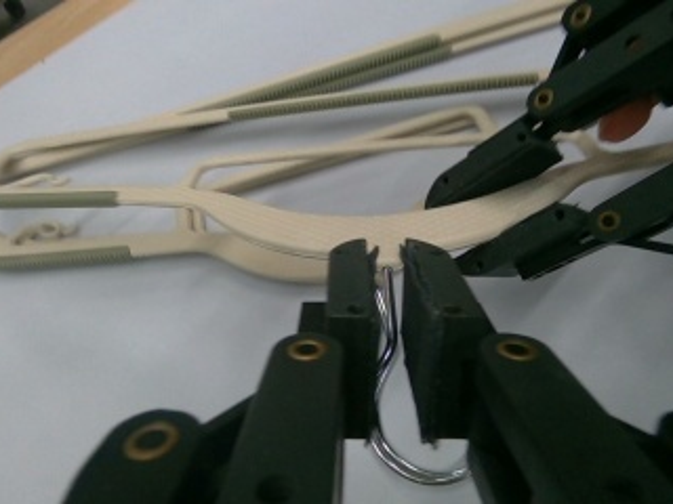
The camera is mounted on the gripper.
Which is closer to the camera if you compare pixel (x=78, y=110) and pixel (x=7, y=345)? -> pixel (x=7, y=345)
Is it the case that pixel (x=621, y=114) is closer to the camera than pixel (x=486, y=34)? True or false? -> true
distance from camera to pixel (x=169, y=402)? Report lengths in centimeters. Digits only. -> 18.3
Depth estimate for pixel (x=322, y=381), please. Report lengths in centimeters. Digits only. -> 6.5
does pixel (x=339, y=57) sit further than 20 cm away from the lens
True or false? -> true
